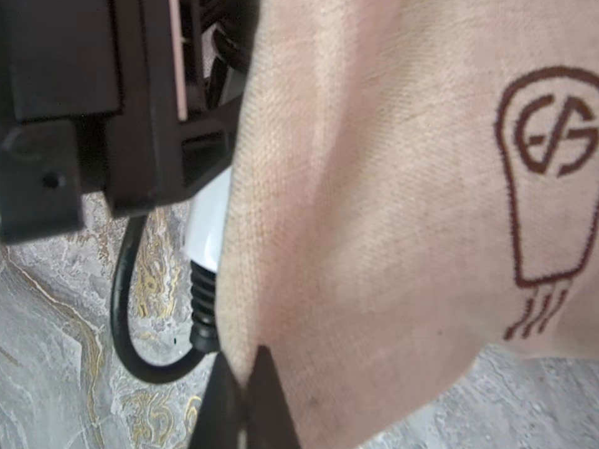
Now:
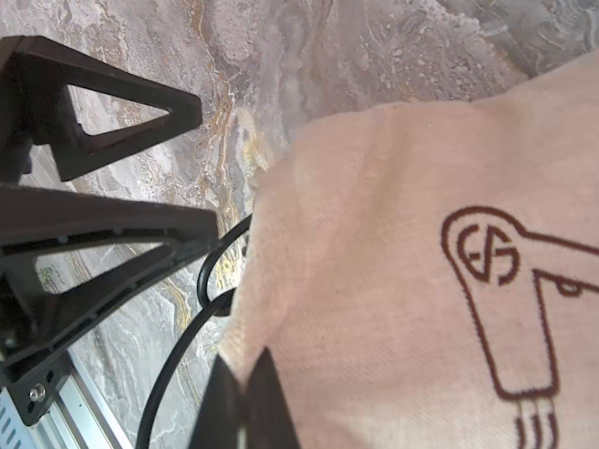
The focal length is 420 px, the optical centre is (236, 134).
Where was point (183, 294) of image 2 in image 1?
[92, 328]
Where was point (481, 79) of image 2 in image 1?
hidden
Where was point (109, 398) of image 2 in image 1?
out of view
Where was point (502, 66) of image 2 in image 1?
out of view
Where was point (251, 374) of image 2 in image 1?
on the gripper
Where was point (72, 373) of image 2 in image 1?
out of view
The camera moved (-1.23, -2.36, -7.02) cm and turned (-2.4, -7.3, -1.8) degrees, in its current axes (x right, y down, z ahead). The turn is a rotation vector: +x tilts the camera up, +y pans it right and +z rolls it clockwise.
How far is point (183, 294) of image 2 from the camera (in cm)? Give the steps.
In image 1: (92, 328)
Lens distortion: small, but non-square pixels can throw off triangulation
Estimated depth ~ 32.2 cm
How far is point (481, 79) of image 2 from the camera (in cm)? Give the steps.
In image 1: hidden, so can't triangulate
Estimated depth ~ 24.3 cm
